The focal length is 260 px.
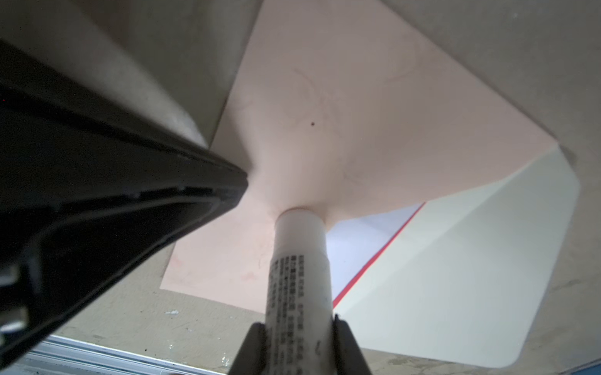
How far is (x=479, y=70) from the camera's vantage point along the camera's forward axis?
8.2cm

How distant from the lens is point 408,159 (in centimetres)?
10.1

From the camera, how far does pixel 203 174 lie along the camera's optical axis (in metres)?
0.08

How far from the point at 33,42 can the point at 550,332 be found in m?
0.31

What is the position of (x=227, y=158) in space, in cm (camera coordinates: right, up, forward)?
(-2.8, 1.0, 10.0)

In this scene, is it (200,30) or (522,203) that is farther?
(522,203)

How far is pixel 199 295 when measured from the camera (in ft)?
0.52

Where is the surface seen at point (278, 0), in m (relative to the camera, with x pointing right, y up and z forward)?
(-0.006, 0.048, 0.071)

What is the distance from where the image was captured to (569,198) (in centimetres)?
11.2

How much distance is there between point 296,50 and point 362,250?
93 mm

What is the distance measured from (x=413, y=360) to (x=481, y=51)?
0.733ft

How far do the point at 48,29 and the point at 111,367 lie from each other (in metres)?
0.27

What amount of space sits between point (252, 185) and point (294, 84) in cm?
4.2

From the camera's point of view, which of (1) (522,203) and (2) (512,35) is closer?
(2) (512,35)

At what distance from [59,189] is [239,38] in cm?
5.7

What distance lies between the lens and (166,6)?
0.238ft

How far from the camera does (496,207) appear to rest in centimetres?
11.6

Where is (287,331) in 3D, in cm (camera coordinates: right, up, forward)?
(-0.4, -4.1, 7.8)

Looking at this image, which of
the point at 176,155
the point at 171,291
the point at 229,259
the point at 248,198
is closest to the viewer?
the point at 176,155

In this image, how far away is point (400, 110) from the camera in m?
0.09

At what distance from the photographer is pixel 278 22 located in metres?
0.07

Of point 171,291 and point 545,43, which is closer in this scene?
point 545,43

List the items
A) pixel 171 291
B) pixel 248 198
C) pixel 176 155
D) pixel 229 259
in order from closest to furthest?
pixel 176 155
pixel 248 198
pixel 229 259
pixel 171 291
